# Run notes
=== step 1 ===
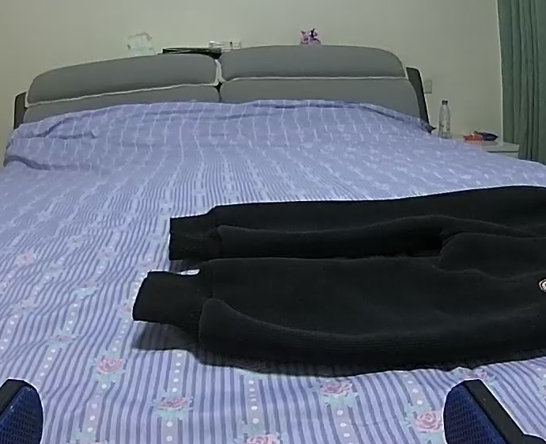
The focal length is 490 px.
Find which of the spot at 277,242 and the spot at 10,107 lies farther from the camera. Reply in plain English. I'd go with the spot at 10,107.
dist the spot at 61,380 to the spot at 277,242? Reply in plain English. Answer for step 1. Just about 260 mm.
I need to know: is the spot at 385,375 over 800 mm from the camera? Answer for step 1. nope
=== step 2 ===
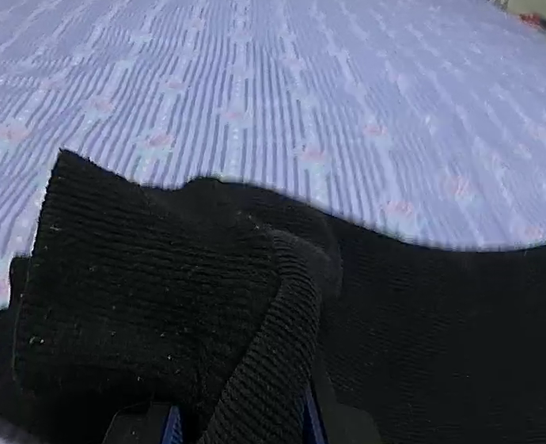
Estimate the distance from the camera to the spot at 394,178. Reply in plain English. Its depth is about 316 mm.
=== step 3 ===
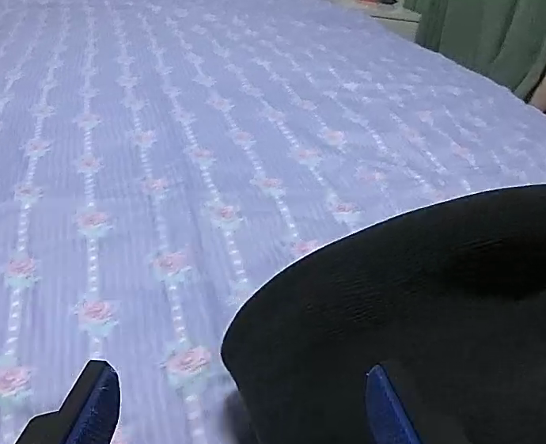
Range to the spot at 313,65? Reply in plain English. Approximately 776 mm.
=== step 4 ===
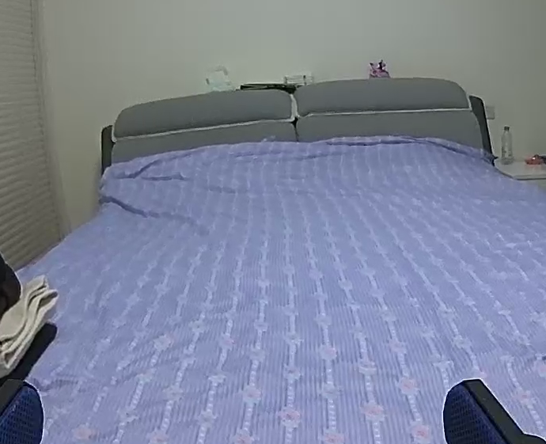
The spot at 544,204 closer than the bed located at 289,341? nope
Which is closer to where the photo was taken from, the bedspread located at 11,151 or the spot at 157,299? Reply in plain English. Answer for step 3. The nearer one is the spot at 157,299.
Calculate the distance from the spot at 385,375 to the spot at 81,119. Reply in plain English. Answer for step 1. It's about 1725 mm.
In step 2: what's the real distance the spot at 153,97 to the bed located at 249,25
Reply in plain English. approx 239 mm
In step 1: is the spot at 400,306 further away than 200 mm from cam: yep
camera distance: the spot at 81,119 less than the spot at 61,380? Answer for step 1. nope
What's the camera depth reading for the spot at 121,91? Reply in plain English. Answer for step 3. About 576 mm from the camera.
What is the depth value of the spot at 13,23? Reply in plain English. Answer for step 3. Depth: 866 mm.
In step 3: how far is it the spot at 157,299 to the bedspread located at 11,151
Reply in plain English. I get 249 mm.
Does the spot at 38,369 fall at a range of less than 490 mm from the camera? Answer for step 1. yep
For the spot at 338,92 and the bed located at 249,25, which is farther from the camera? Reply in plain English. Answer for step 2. The bed located at 249,25 is the more distant one.
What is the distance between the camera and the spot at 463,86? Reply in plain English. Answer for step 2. Its depth is about 506 mm.
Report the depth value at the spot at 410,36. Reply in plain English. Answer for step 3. The spot at 410,36 sits about 2196 mm away.
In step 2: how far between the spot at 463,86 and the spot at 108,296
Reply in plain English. Roughly 505 mm in a straight line.
